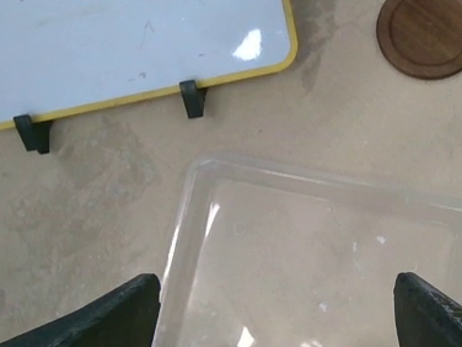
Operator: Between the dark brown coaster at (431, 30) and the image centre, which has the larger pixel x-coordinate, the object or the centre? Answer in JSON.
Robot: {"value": "the object"}
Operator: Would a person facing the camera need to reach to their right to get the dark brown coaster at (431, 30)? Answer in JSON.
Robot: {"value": "no"}
